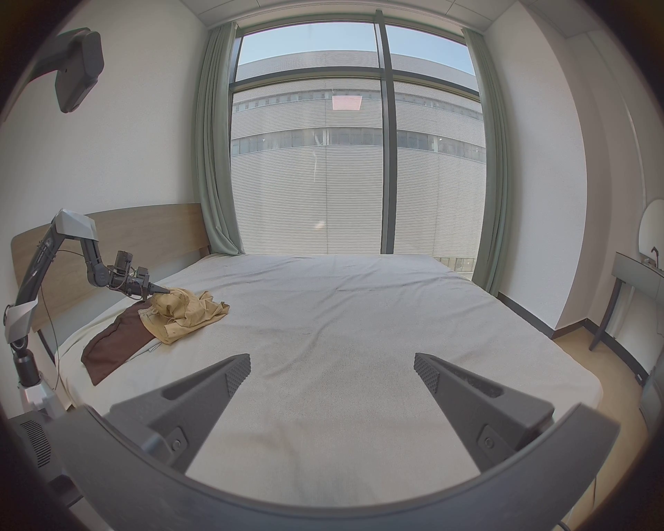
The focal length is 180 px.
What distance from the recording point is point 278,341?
489mm

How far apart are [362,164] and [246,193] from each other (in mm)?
1049

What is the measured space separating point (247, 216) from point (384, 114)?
1.501 meters

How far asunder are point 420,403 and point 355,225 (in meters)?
1.412

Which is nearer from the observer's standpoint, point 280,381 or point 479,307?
point 280,381

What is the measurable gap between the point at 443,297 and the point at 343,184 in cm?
118.2

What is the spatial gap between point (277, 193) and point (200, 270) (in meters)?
0.888

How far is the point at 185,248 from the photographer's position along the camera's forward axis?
117.5 centimetres

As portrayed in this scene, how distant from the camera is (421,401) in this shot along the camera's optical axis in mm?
287

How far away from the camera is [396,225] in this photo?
1430 mm

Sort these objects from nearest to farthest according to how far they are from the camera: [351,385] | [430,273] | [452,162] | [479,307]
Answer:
[351,385] < [479,307] < [430,273] < [452,162]

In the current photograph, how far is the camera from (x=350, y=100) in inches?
47.93

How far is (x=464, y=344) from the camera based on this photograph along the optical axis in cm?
42.5

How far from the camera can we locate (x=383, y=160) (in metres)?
1.377

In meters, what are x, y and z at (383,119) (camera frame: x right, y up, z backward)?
(0.454, 1.243, -1.234)

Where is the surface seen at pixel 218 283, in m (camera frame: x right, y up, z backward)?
(-0.603, -0.097, -0.865)

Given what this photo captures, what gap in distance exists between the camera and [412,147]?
123.7cm

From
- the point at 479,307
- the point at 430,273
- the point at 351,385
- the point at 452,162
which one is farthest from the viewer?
the point at 452,162

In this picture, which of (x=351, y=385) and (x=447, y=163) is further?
(x=447, y=163)

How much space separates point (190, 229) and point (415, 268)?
173.5 cm

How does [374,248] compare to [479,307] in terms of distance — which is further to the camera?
[374,248]

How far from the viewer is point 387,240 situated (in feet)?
4.748

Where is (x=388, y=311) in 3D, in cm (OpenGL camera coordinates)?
(21.5, -16.9, -63.0)
